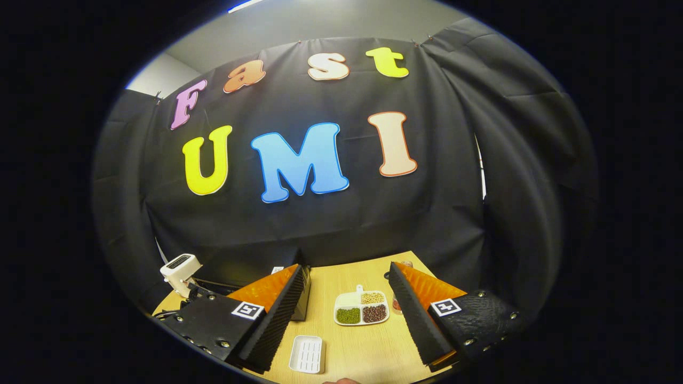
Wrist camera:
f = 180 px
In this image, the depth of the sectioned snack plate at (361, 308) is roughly 38.1 cm.
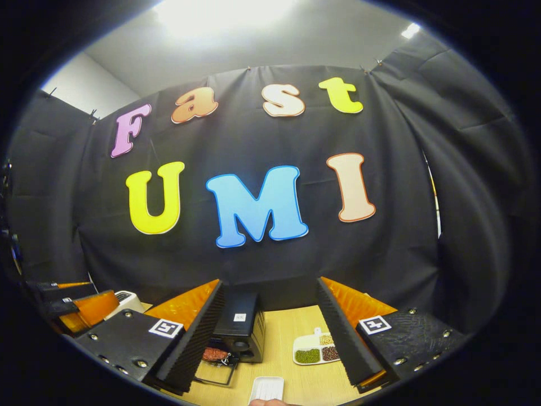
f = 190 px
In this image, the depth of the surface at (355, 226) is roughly 65.7 cm.
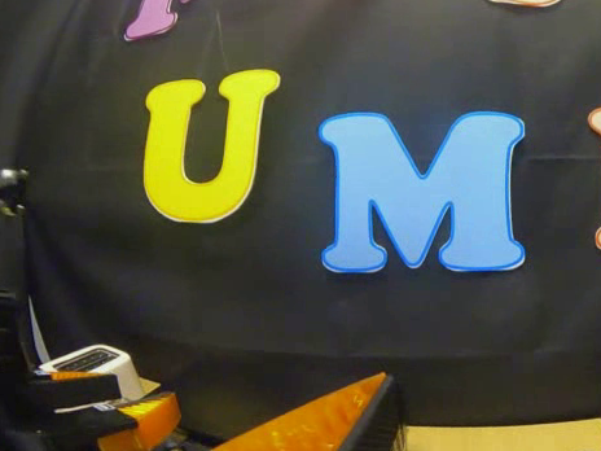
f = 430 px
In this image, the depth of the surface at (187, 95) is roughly 79.3 cm.
